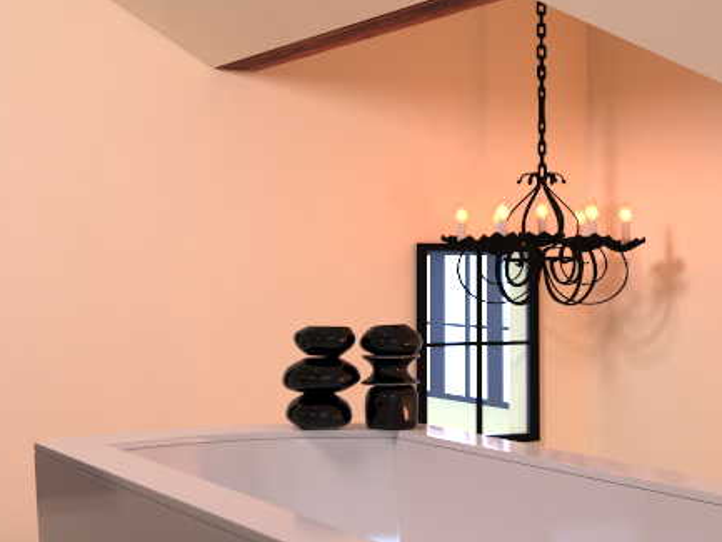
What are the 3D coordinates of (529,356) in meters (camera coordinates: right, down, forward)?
(0.54, 0.27, 4.81)

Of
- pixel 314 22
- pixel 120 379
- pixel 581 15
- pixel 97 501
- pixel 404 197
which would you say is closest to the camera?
pixel 97 501

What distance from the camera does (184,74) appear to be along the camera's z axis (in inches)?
168

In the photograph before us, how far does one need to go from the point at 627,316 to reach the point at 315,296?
103cm

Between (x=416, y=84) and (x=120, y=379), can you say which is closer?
(x=120, y=379)

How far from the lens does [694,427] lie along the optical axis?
4.47 m

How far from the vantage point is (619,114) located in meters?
4.78

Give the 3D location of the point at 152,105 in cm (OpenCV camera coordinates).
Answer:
(-60, -47, 422)

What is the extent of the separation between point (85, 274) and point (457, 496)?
174cm

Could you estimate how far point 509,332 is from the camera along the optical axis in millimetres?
4773

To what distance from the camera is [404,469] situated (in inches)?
114

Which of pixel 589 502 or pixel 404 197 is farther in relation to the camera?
pixel 404 197

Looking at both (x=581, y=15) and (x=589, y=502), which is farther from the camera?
(x=581, y=15)

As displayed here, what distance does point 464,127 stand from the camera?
15.4ft

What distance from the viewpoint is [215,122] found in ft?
14.1

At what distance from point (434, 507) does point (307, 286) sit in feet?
5.67

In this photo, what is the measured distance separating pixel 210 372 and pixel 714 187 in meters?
1.58

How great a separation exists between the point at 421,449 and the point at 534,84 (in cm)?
226

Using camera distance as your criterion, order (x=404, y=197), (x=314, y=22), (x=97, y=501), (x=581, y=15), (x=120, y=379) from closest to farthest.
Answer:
(x=97, y=501) → (x=581, y=15) → (x=314, y=22) → (x=120, y=379) → (x=404, y=197)

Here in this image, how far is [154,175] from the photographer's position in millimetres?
4216

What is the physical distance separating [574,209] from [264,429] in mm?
2242

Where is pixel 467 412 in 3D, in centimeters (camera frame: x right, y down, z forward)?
(34, 45, 471)

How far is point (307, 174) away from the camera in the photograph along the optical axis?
175 inches
